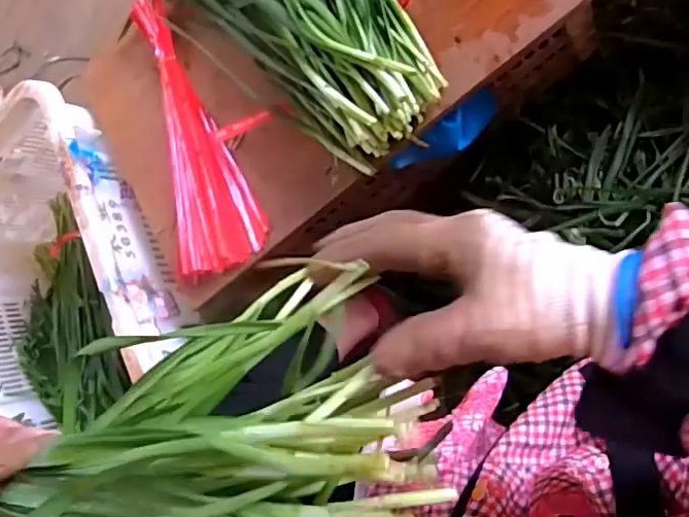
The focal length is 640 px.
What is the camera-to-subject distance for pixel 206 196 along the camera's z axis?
63.4 centimetres

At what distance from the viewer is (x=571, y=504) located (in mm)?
341

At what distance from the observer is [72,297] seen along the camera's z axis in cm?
85.4

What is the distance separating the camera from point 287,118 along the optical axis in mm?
570

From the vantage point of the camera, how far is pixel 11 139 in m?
0.765

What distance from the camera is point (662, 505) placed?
1.128 ft

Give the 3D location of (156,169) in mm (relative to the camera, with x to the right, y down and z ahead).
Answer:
(-203, -99, 666)

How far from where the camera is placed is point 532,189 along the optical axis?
625mm

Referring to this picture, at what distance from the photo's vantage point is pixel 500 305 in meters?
0.278

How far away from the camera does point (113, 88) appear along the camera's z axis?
28.18 inches

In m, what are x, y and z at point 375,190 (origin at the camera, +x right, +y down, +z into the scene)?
(0.036, -0.077, 0.716)
